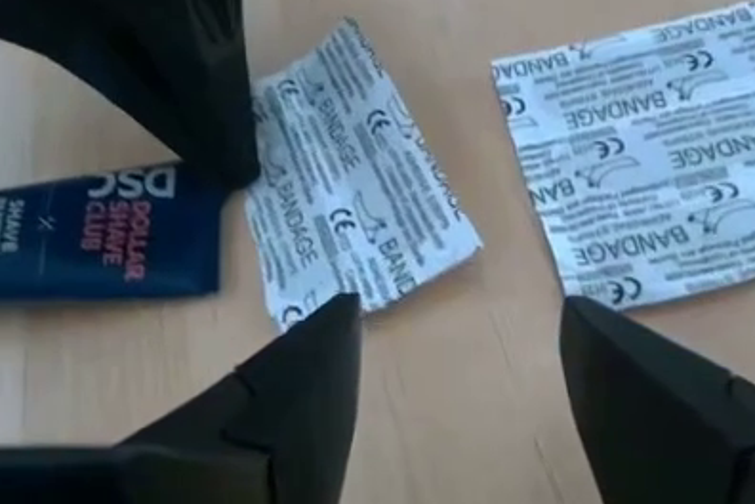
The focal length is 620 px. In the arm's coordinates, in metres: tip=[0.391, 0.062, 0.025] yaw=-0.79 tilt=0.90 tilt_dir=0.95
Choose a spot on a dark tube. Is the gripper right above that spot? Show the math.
Dark tube: pixel (103, 237)
Where the gripper would land: (489, 382)
Offset right in the image ≈ -0.100 m
Offset up in the image ≈ 0.040 m
Image right, in the arm's axes = (cos(yaw), sin(yaw)) = (cos(-0.79), sin(-0.79)) = (0.704, -0.710)
Image up, in the arm's axes = (-sin(yaw), cos(yaw)) = (0.710, 0.704)
Move = offset right × image right + offset up × image up = -0.100 × (0.704, -0.710) + 0.040 × (0.710, 0.704) = (-0.042, 0.099) m
Goal = tip + move = (0.391, 0.062) + (-0.042, 0.099) = (0.349, 0.161) m
Distance to move = √((-0.042)² + 0.099²) = 0.108 m
Lined up (within 0.02 m)? 0.108 ≥ 0.02, so no
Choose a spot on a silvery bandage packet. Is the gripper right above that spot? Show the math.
Silvery bandage packet: pixel (719, 172)
Where the gripper would land: (489, 382)
Offset right in the image ≈ 0.061 m
Offset up in the image ≈ 0.050 m
Image right, in the arm's axes = (cos(yaw), sin(yaw)) = (cos(-0.79), sin(-0.79)) = (0.704, -0.710)
Image up, in the arm's axes = (-sin(yaw), cos(yaw)) = (0.710, 0.704)
Move = offset right × image right + offset up × image up = 0.061 × (0.704, -0.710) + 0.050 × (0.710, 0.704) = (0.078, -0.008) m
Goal = tip + move = (0.391, 0.062) + (0.078, -0.008) = (0.469, 0.054) m
Distance to move = √(0.078² + (-0.008)²) = 0.078 m
Lined up (within 0.02 m)? 0.078 ≥ 0.02, so no
